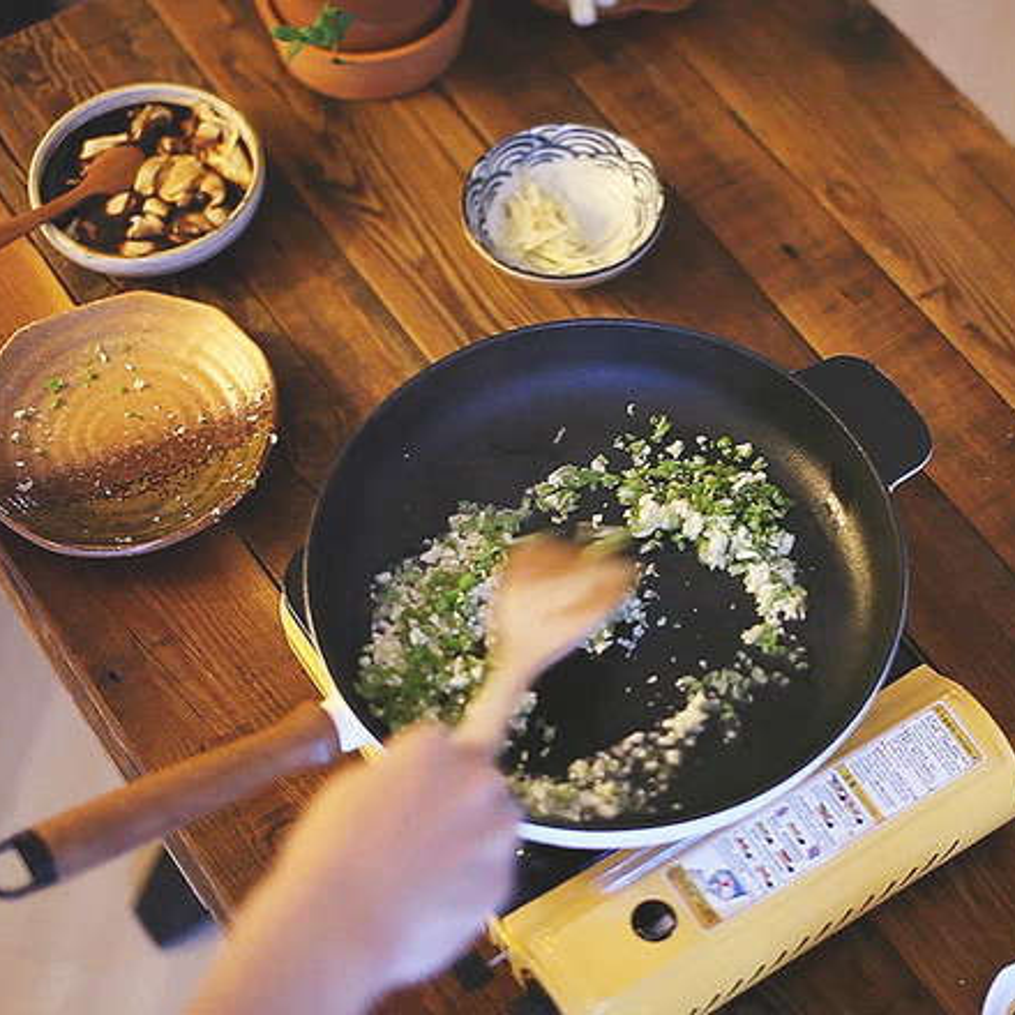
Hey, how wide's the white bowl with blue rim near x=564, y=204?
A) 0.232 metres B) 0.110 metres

B

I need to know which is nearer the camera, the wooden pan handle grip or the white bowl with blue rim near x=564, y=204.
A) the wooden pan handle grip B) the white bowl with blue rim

A

